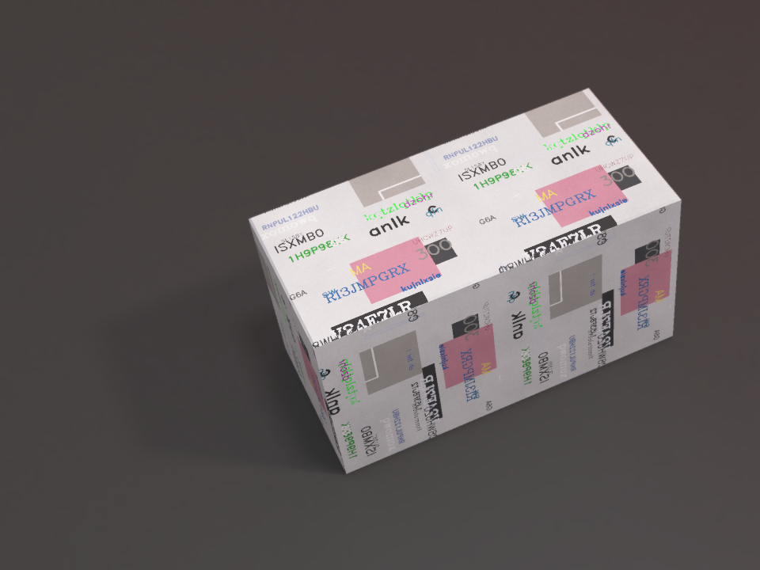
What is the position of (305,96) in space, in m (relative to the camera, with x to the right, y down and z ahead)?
(-0.033, -0.083, 0.607)

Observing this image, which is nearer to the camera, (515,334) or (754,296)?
(515,334)

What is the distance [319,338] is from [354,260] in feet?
0.108

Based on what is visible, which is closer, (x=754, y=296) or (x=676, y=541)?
(x=676, y=541)

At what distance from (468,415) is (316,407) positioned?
0.054 meters

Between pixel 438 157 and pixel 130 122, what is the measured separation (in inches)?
7.73

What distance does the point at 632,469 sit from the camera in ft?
1.519

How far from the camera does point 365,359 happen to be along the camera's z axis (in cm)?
43.5

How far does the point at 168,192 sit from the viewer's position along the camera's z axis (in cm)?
57.8

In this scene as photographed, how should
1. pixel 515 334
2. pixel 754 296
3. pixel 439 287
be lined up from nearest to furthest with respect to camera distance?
1. pixel 439 287
2. pixel 515 334
3. pixel 754 296

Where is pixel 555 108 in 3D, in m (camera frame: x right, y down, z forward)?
(0.061, -0.062, 0.477)

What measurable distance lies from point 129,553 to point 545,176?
0.624ft

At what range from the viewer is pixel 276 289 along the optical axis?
46.1 cm

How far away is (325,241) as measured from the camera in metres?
0.449

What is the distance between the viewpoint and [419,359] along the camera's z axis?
1.463 ft

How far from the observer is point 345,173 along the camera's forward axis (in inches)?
22.54

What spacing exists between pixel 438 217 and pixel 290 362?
9.6cm

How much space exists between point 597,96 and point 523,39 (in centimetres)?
5.1

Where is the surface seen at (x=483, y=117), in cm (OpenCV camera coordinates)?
(4.4, -7.1, 58.4)

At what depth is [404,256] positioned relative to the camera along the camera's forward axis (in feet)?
1.445

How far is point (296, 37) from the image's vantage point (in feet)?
2.083

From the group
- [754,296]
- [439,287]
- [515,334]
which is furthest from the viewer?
[754,296]
